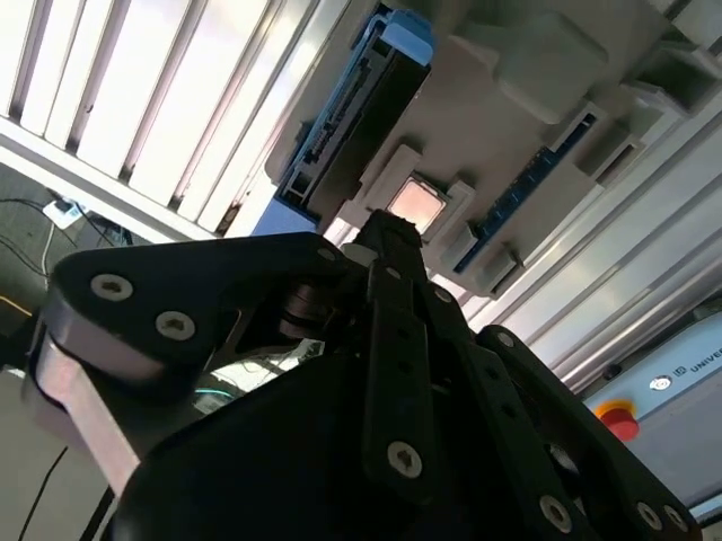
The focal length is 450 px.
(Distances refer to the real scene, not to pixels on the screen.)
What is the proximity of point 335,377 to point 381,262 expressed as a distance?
4.6cm

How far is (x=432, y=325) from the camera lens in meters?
0.111

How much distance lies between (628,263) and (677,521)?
321mm

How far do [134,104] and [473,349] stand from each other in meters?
0.304

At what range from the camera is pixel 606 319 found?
1.278 ft

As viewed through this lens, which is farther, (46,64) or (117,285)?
(46,64)

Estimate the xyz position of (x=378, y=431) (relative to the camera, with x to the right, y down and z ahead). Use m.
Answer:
(0.003, 0.024, 0.067)

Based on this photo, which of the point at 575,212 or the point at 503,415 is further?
the point at 575,212

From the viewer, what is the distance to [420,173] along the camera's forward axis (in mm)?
315

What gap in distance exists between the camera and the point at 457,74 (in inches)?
11.02

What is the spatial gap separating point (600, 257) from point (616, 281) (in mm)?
30

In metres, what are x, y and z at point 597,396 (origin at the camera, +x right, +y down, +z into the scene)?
(0.213, 0.114, 0.397)

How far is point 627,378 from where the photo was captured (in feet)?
1.255

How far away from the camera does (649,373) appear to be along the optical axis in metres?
0.376

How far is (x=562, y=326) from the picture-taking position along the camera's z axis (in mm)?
395

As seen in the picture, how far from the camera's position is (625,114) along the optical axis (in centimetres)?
28.9

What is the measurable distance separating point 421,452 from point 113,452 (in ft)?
0.150

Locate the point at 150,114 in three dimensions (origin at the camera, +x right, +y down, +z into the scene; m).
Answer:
(-0.145, -0.108, 0.310)

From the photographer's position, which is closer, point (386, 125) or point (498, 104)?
point (386, 125)

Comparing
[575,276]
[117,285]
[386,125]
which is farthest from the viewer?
[575,276]

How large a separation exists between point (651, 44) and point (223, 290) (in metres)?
0.307

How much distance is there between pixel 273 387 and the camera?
0.076 meters

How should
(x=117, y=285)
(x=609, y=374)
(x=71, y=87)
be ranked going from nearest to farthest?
(x=117, y=285)
(x=71, y=87)
(x=609, y=374)
